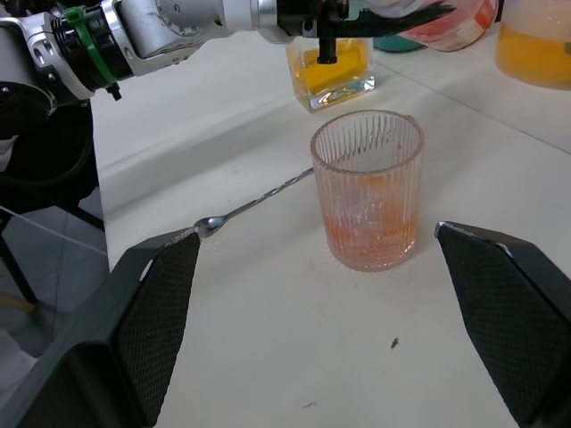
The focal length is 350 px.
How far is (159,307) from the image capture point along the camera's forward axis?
0.072m

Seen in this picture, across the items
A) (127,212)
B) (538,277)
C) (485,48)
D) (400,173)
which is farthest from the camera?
(485,48)

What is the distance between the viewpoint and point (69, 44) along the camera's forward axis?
10.51 inches

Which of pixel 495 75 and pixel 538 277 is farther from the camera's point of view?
pixel 495 75

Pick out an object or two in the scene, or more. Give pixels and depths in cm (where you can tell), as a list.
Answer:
- ribbed glass (367, 192)
- square bottle (332, 75): 40.7 cm

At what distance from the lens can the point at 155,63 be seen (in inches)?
11.43

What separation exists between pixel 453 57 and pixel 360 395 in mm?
440

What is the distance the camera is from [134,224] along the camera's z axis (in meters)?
0.343

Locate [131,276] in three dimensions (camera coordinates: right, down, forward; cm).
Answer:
(-3.0, 1.3, 6.8)

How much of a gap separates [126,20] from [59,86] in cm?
7.5

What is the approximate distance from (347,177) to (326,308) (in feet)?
0.320

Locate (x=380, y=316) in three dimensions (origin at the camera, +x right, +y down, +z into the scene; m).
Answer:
(0.063, 0.071, 0.232)

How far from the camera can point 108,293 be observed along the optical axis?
0.065 meters

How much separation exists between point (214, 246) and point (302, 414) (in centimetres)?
15.2

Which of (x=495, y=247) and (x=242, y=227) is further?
(x=242, y=227)

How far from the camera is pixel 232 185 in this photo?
0.358 meters

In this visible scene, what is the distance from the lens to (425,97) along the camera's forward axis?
1.325 feet

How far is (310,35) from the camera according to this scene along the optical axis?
261 millimetres
